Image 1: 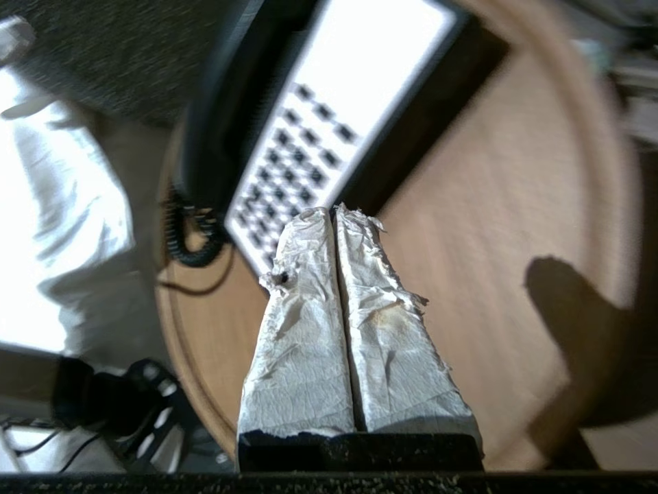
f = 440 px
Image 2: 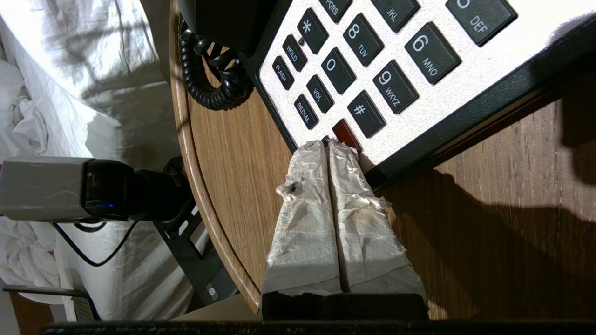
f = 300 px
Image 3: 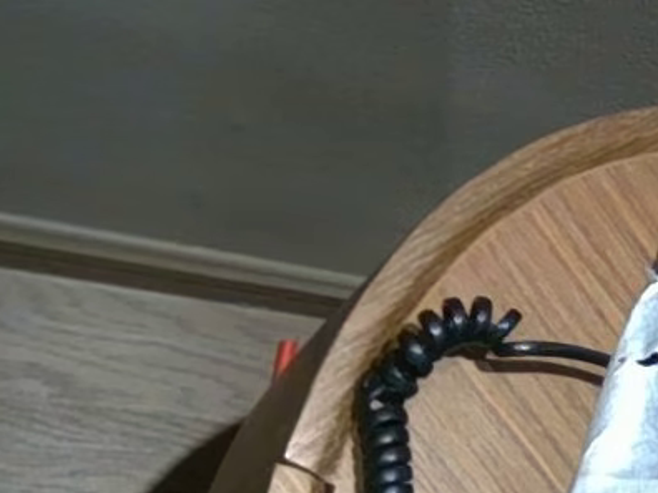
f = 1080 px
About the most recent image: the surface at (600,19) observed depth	52.5cm
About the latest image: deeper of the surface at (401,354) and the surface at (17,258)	The surface at (17,258)
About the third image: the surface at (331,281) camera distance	89.8cm
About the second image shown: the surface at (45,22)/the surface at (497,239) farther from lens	The surface at (45,22)
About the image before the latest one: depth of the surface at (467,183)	12.2cm
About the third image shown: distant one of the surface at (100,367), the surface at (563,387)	The surface at (100,367)
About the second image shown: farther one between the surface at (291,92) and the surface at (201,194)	The surface at (201,194)
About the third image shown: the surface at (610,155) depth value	40.0cm
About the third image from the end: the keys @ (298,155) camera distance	27.8cm
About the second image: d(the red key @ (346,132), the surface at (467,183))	5.5cm
